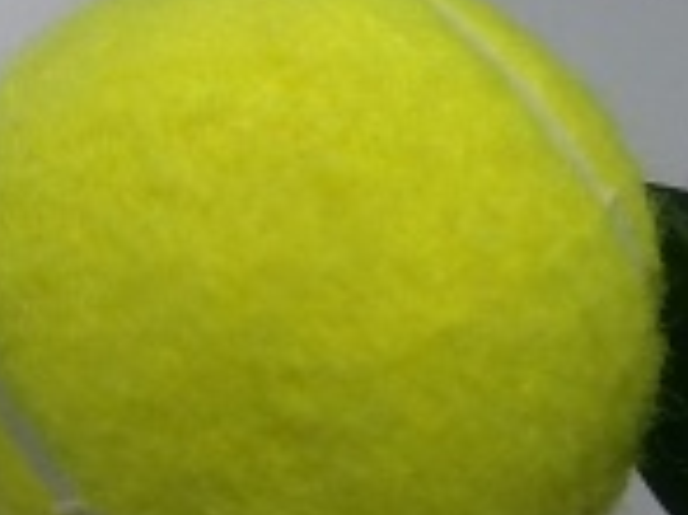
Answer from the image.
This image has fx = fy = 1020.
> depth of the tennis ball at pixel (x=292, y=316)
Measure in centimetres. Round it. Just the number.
8
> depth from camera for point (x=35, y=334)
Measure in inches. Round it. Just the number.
3
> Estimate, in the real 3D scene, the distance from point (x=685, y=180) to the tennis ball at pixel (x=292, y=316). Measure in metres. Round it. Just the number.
0.31
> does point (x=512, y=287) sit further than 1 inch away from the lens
yes
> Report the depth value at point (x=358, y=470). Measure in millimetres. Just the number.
81
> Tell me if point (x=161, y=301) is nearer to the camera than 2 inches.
no
